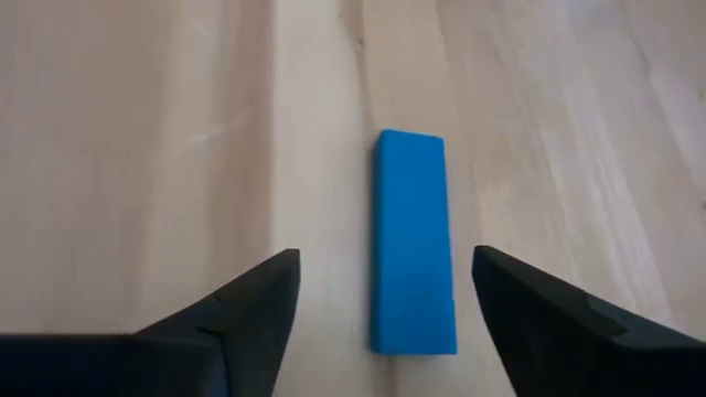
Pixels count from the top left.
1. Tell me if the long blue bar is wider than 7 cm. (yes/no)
no
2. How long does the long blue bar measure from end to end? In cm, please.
9.2 cm
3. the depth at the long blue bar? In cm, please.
14.5 cm
